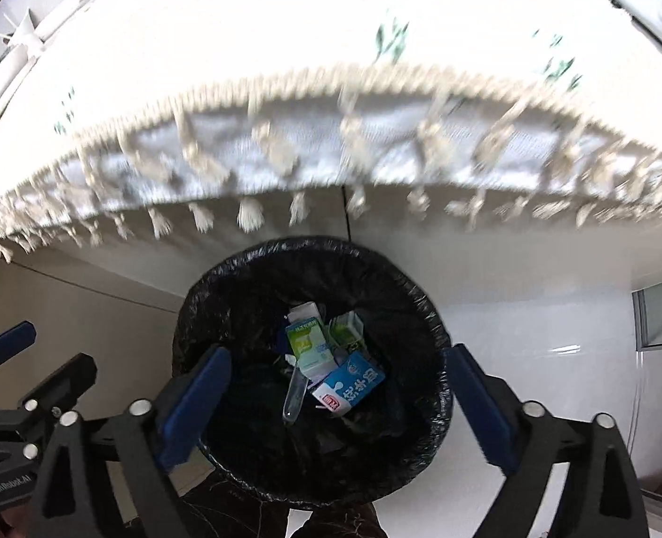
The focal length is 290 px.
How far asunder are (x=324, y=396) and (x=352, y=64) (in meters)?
0.462

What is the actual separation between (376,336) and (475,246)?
19.7cm

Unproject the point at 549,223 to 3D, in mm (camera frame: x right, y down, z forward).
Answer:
(212, -44, 220)

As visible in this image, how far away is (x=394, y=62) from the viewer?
0.228 feet

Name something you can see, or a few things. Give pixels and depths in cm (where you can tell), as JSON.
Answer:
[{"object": "clear plastic tube", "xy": [295, 396]}, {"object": "white fringed cloth", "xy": [333, 81], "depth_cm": 7.6}, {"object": "blue-and-white carton", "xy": [350, 380], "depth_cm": 43.9}, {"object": "round trash bin", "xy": [310, 245], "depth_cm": 27.3}]

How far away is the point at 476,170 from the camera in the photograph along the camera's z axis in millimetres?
110

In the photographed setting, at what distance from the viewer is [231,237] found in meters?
0.282

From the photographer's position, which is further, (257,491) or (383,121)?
(257,491)

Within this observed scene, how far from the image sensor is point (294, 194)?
141mm

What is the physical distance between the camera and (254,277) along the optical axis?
0.306 meters

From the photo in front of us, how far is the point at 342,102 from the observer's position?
3.27 inches

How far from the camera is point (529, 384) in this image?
65.9 cm

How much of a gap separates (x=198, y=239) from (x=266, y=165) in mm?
206

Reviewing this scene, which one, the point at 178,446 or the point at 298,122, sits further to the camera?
the point at 298,122

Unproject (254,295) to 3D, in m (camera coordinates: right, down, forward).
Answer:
(-0.088, 0.030, 0.325)

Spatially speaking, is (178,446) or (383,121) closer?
(178,446)

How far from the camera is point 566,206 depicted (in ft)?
0.408

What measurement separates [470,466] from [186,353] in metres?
0.859
